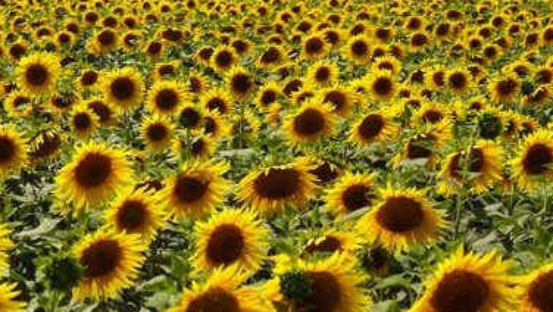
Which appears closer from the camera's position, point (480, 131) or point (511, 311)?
point (511, 311)

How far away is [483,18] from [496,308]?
1691cm

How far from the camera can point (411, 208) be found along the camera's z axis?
4.80 meters

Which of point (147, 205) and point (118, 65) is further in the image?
point (118, 65)

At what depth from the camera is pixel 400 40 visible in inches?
635

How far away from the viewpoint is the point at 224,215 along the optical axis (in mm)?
4422

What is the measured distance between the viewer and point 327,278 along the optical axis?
3.64 m

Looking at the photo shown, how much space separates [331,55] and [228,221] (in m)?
10.8

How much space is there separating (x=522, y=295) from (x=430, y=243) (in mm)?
1165

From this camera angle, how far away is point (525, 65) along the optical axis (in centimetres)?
1113

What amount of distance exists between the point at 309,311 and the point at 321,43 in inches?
381

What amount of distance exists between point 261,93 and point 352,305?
602cm

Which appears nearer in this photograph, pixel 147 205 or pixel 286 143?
pixel 147 205

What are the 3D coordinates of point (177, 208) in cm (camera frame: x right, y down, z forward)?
(-61, 32, 538)

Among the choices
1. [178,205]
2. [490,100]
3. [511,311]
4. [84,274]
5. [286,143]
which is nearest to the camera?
[511,311]

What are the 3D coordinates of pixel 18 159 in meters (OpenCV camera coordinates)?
(-2.03, 0.03, 6.77)

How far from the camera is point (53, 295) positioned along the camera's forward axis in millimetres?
3687

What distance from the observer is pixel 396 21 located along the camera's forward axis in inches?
768

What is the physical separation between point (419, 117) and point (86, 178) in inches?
130

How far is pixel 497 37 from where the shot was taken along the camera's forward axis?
1518cm

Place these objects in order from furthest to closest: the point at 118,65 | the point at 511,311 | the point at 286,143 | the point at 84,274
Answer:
1. the point at 118,65
2. the point at 286,143
3. the point at 84,274
4. the point at 511,311

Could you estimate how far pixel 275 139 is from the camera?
25.2 ft

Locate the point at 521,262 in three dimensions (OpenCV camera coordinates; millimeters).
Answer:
(1331, 579, 4915)
